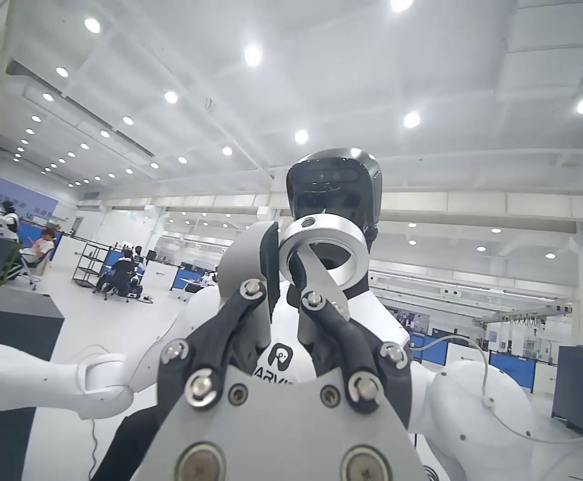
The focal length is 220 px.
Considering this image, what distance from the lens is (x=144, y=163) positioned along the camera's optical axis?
22.197 ft

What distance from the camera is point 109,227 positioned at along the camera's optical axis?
6765 mm

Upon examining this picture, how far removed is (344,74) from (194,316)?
402.9cm

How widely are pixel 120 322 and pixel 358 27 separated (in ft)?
19.253

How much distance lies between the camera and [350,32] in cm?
268.3

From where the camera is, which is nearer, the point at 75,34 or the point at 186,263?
the point at 75,34

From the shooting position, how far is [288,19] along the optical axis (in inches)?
106.07

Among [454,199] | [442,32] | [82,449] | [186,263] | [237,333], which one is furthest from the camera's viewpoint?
[186,263]

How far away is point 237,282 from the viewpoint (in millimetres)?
96

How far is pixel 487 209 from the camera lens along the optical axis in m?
4.347

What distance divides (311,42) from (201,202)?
5759mm

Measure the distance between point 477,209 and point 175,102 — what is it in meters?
6.742

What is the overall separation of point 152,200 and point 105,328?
5.117 meters

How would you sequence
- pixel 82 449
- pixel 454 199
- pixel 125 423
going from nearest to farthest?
pixel 125 423
pixel 82 449
pixel 454 199

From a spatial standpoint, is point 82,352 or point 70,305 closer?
point 82,352

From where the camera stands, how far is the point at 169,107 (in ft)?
14.952

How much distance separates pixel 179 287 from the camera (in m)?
6.806

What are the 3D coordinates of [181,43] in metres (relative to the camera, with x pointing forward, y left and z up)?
(3.246, 1.625, 3.169)

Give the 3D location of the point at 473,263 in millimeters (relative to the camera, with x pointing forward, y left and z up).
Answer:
(5912, -5363, -554)

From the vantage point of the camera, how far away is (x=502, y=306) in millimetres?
5909

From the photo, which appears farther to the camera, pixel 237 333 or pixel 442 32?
pixel 442 32

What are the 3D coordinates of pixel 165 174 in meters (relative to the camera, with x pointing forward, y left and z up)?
(7.245, 3.994, 2.325)

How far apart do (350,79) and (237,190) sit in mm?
4744
